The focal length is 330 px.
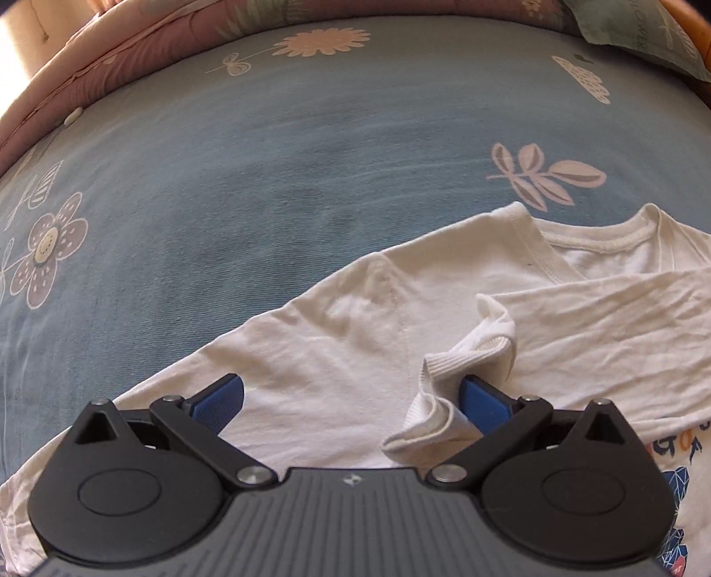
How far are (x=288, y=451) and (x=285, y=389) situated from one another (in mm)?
35

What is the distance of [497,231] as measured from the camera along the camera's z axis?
20.1cm

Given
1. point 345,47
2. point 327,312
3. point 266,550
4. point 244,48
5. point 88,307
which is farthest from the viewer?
point 244,48

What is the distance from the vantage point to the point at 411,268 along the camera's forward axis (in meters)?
0.202

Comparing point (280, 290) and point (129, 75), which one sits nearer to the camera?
point (280, 290)

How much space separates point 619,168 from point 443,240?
8.85 inches

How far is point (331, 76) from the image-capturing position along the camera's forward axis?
1.074 ft

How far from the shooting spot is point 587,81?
301mm

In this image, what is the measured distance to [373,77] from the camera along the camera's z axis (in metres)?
0.317

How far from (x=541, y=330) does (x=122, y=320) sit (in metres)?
0.294

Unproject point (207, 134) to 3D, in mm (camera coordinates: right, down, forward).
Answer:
(-155, -178, 299)

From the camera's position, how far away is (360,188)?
0.796 ft

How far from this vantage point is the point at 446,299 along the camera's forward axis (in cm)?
19.3

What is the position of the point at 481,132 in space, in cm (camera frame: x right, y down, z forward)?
(11.8, -15.3, 25.7)

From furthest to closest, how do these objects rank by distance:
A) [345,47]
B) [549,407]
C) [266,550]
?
[345,47]
[549,407]
[266,550]

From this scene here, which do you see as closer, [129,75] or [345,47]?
[345,47]

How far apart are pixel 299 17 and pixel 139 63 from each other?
0.341 metres

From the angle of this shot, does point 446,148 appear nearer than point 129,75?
Yes

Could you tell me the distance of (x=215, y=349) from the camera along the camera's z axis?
191 mm

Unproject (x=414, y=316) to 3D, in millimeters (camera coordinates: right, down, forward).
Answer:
(36, 10, 191)

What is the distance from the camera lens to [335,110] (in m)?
0.291

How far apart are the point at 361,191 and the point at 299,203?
0.156 ft

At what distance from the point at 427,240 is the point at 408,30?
1.434 ft
